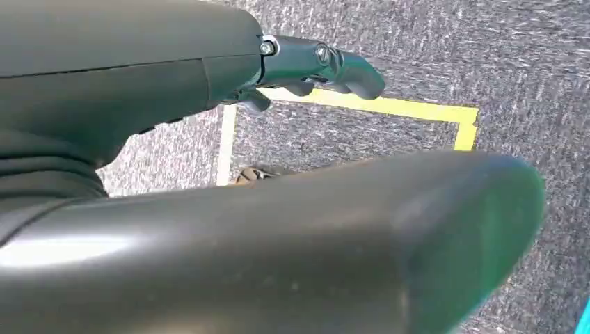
1. Could you estimate how far the spot at [167, 133] is from the camera?
[1] 470 mm
[2] 1776 mm
[3] 913 mm
[4] 242 mm
3
2. Could you estimate how far the spot at [588, 87] is from the camera?
[1] 1166 mm
[2] 607 mm
2
3. Could you estimate how far the spot at [523, 271] is from the camera?
[1] 673 mm
[2] 973 mm
1
4. Could you estimate how far the spot at [394, 69] is from the camera?
[1] 1522 mm
[2] 1041 mm
[3] 712 mm
[4] 2225 mm
3
5. Could you estimate how far the spot at [327, 29] is from the camera?
[1] 752 mm
[2] 1218 mm
1
6. Could you estimate how far the spot at [547, 108] is from the camera?
[1] 210 mm
[2] 364 mm
[3] 630 mm
3
7. What's the range from the camera to the spot at [563, 154]?
[1] 981 mm
[2] 628 mm
2
